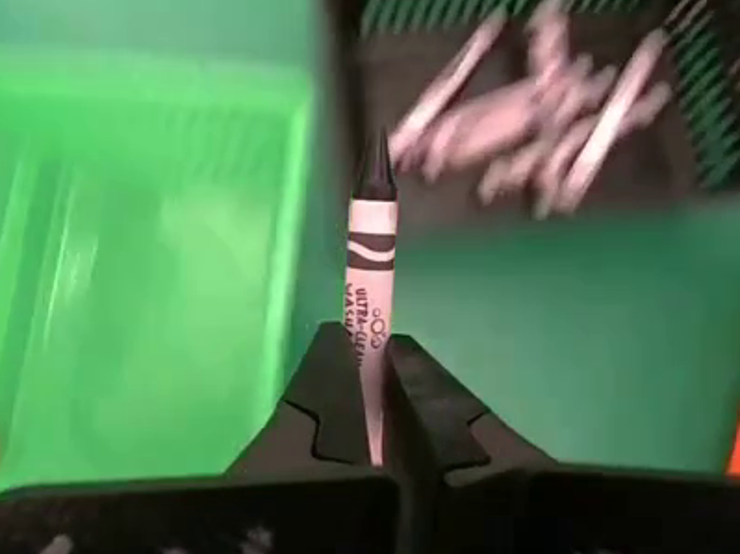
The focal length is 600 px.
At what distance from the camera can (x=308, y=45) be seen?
251mm

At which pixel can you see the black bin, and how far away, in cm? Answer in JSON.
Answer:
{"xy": [585, 75], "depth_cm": 24.8}

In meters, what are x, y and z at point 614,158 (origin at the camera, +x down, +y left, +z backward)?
(-0.046, -0.094, -0.241)

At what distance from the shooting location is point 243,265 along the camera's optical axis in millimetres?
232

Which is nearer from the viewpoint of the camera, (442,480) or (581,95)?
(442,480)

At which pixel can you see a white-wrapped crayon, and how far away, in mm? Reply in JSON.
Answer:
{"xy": [373, 249], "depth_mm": 100}

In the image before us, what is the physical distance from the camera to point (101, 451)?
216 mm

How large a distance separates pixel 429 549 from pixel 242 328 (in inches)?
6.58

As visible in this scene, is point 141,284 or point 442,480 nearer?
point 442,480

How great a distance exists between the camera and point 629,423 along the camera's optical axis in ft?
0.735

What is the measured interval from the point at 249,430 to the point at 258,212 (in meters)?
0.084

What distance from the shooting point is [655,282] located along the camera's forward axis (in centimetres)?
23.6

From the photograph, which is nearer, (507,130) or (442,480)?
(442,480)

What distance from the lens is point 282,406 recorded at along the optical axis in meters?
0.075

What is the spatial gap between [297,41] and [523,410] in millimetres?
174

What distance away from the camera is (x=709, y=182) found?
233mm

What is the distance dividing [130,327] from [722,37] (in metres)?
0.243

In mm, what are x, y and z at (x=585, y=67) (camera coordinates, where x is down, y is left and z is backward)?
(-86, -87, -251)

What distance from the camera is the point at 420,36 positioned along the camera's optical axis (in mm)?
250

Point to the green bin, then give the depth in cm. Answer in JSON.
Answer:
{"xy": [123, 277], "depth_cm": 22.6}
